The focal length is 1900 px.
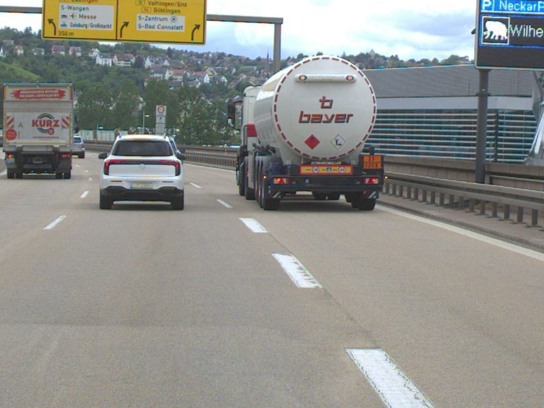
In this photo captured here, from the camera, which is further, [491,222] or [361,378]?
[491,222]

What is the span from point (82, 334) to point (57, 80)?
54.5 metres

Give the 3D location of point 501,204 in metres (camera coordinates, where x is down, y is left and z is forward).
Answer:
(0.01, -4.58, 37.99)

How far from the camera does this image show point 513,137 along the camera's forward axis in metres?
42.0

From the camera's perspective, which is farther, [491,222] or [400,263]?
[491,222]

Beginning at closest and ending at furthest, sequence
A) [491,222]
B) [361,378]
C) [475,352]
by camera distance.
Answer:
[361,378], [475,352], [491,222]

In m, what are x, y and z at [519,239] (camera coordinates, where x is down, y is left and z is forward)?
(0.55, -3.81, 29.17)

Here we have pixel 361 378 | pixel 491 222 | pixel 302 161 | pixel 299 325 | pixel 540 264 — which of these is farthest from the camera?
pixel 302 161

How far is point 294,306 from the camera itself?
17.5 m

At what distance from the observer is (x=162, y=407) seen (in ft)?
35.7

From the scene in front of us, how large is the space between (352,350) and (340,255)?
11.2 m

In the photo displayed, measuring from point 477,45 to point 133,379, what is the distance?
30.6 m

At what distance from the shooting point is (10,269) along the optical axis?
70.9 ft

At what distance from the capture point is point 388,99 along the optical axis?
40.4m

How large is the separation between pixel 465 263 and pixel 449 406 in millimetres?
12863

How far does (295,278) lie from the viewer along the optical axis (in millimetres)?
21014

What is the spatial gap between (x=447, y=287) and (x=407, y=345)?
5.75m

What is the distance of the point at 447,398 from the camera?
11.3 meters

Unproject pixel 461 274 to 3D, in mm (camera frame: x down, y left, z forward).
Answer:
(807, -2180, 21840)

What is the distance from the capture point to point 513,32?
137 ft

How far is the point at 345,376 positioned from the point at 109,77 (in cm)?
5737

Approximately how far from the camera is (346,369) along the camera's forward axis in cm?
1277

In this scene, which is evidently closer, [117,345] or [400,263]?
[117,345]
